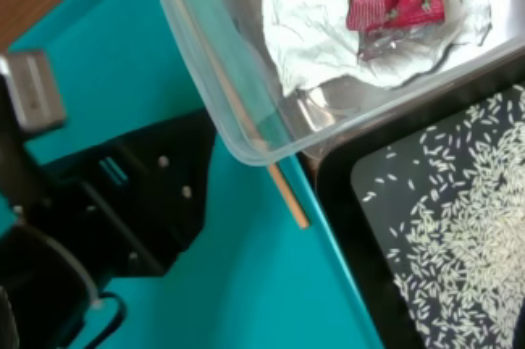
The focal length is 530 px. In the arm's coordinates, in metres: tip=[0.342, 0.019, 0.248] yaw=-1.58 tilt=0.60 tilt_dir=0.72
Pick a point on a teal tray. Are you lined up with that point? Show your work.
Teal tray: at (246, 341)
Where the gripper would land if lowered vertically: (433, 184)
Error right in the image ≈ -0.129 m
Error up in the image ≈ -0.121 m
Image right, in the arm's axes = (cos(yaw), sin(yaw)) = (cos(-1.58), sin(-1.58)) = (-0.009, -1.000)
Image up, in the arm's axes = (-sin(yaw), cos(yaw)) = (1.000, -0.009)
Move = error right * image right + error up * image up = -0.129 * (-0.009, -1.000) + (-0.121) * (1.000, -0.009) = (-0.120, 0.130) m
Goal = tip + move = (0.342, 0.019) + (-0.120, 0.130) = (0.222, 0.149) m
Distance to move = sqrt((-0.120)^2 + 0.130^2) = 0.177 m
Lined up (within 0.02 m)? 0.177 >= 0.02, so no
